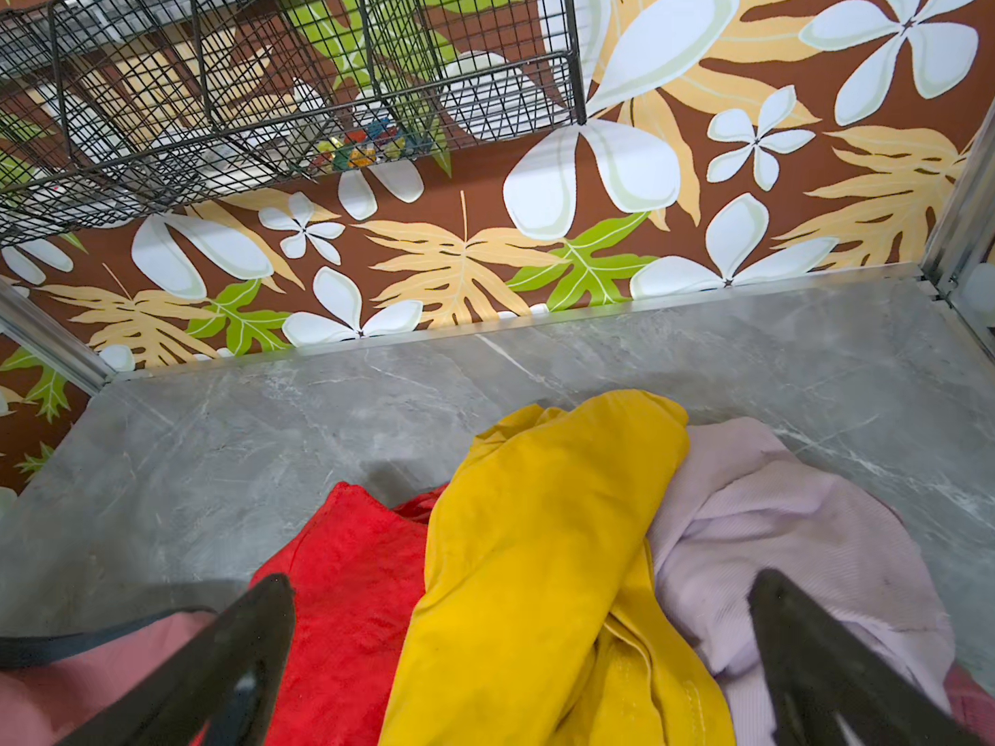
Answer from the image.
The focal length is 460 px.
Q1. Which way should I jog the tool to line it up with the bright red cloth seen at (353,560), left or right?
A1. I'm going with left.

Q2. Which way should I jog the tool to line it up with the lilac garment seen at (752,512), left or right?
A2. I'm going with right.

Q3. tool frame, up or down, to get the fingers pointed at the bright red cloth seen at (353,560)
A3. Move down.

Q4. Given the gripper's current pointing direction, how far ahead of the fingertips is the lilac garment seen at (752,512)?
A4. 14.7 cm.

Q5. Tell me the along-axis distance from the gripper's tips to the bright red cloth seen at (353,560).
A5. Approx. 19.3 cm.

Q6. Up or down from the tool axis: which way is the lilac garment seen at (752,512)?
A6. Move down.

